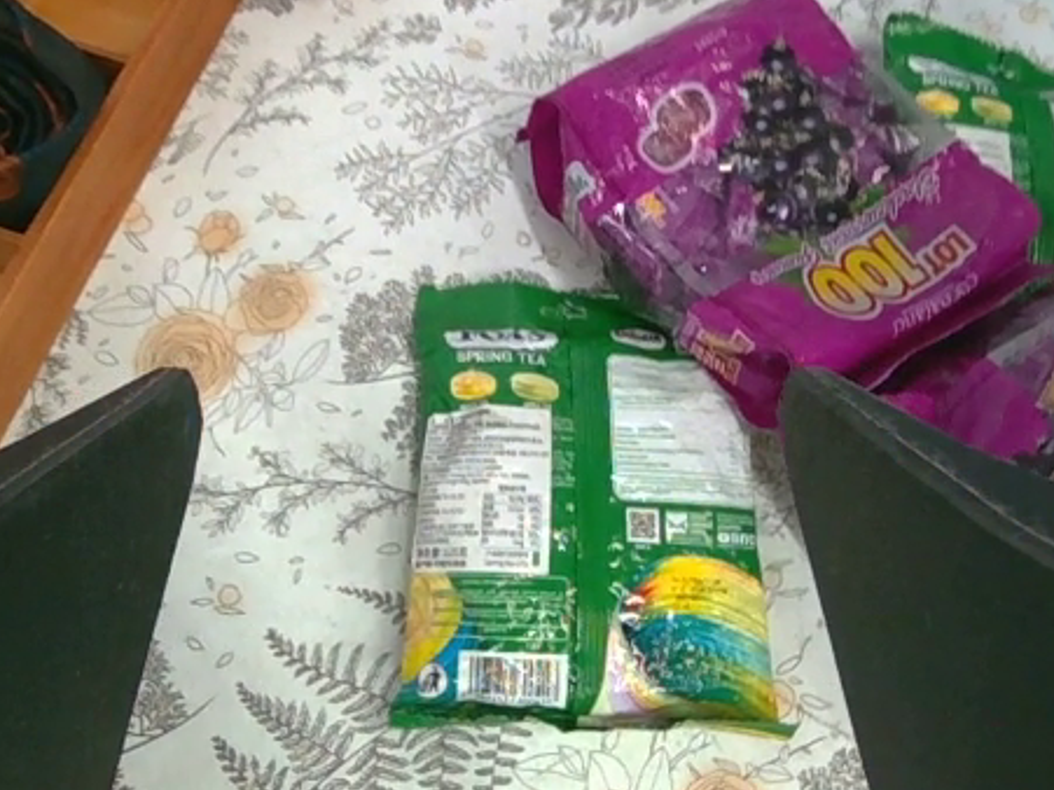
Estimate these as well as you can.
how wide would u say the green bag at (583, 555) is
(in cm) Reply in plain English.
Approximately 12.0 cm.
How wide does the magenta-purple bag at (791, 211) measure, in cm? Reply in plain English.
I'd put it at 15.2 cm.
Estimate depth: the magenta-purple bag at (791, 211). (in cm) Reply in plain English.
Maybe 38.0 cm.
